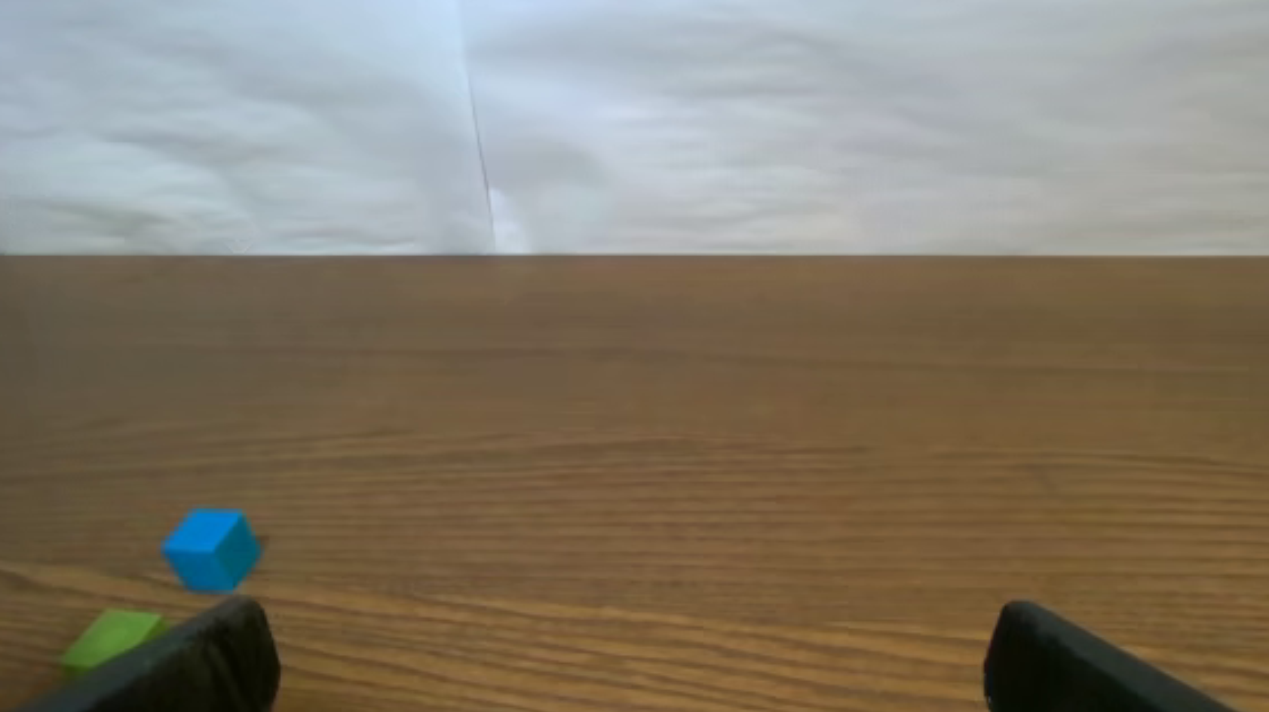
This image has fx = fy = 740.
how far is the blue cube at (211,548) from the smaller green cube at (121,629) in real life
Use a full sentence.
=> As the crow flies, the smaller green cube at (121,629) to the blue cube at (211,548) is 0.051 m.
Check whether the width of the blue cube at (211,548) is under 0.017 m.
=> no
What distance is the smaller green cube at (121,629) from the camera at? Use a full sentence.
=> The scene depth at the smaller green cube at (121,629) is 0.288 m.
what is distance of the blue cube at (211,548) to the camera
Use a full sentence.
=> The blue cube at (211,548) lies at roughly 0.331 m from the camera.
